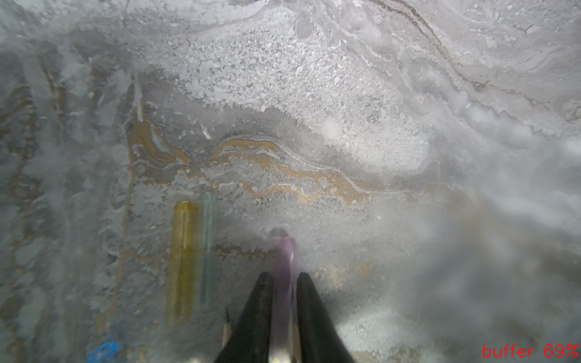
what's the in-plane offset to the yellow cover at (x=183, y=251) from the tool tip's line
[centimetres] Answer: Move 4.5 cm left and 1.8 cm up.
